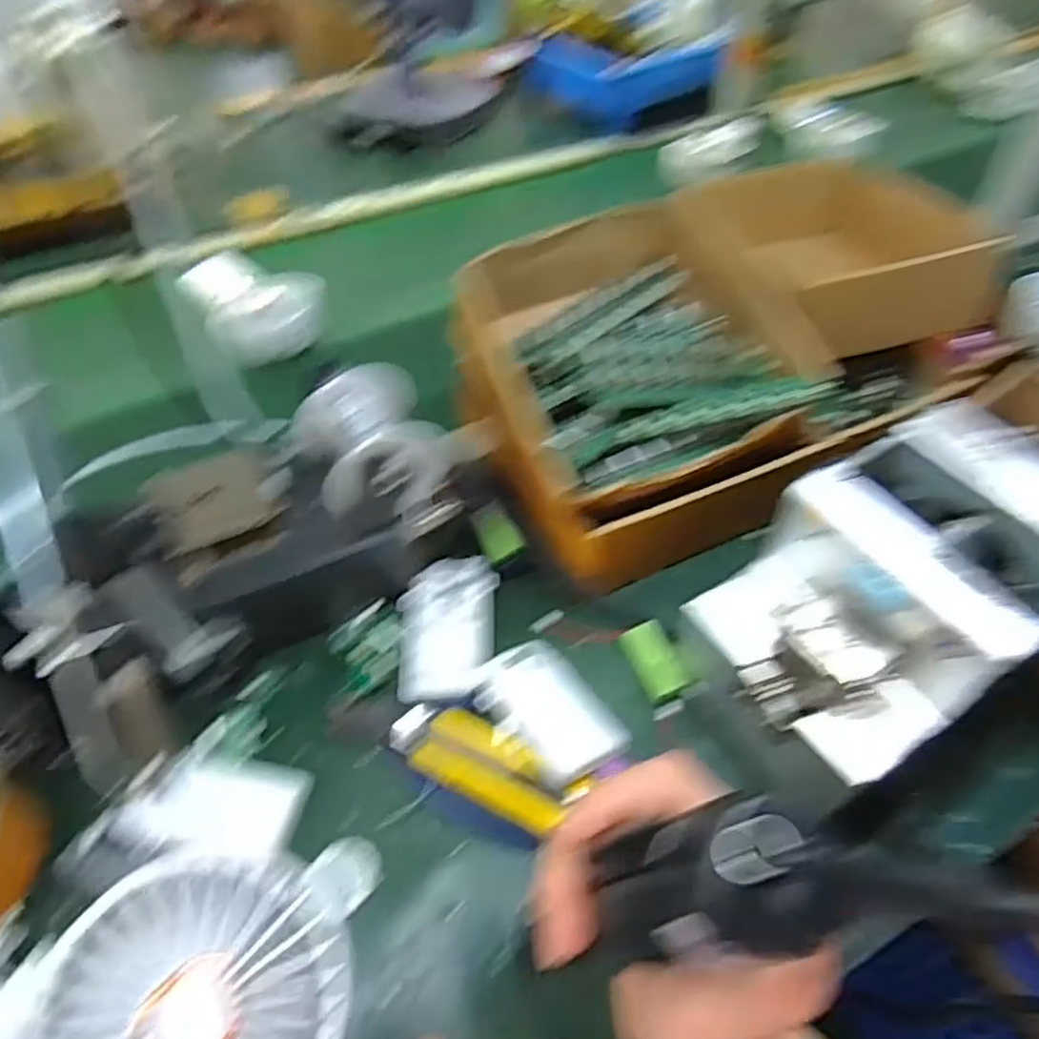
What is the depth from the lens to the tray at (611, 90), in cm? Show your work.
Opposite edges: (523, 82), (712, 87)
Real span across the line of sight ≈ 27.5 cm
Span in the image = √((712 - 523)² + (87 - 82)²) = 189 px
Focal length ≈ 720 px
Distance from the camera = focal length × real span / span in the image = 720 × 27.5 / 189 = 104.8 cm
